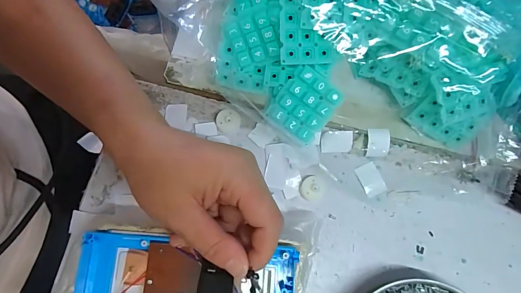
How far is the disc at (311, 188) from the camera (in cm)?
30.0
